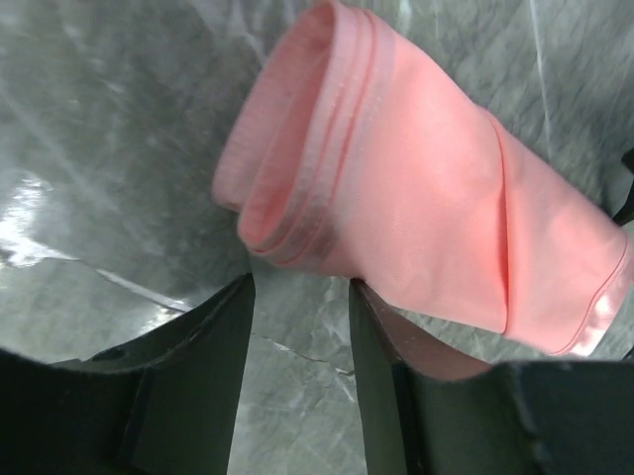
camera to the point at x=282, y=52 distance pls
I need it in cm. Round it. Number only.
12
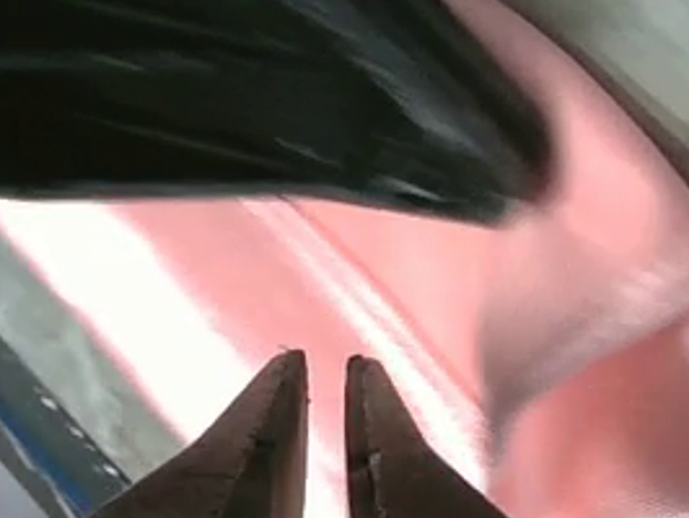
camera to the point at x=553, y=198 distance pls
I need it in cm. Round it. Number only.
14
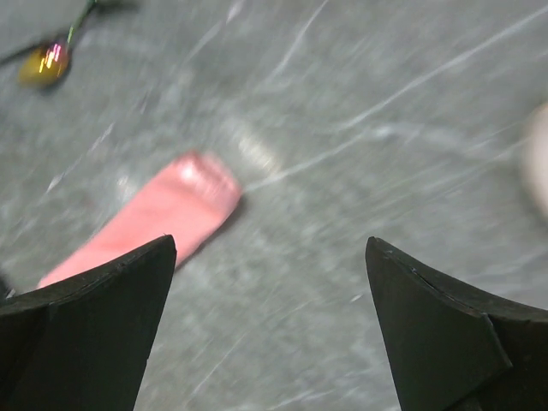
camera to the point at x=296, y=270 distance pls
I need it in cm. Round it. Number only.
37
